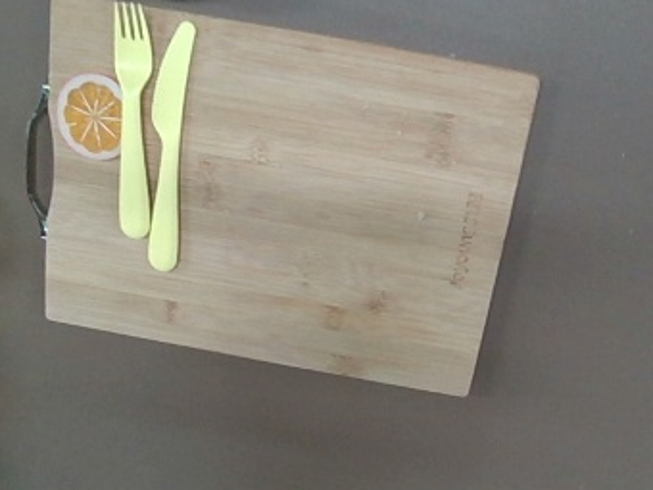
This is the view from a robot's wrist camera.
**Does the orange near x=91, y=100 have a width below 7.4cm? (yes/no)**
yes

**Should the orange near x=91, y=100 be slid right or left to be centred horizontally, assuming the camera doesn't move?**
right

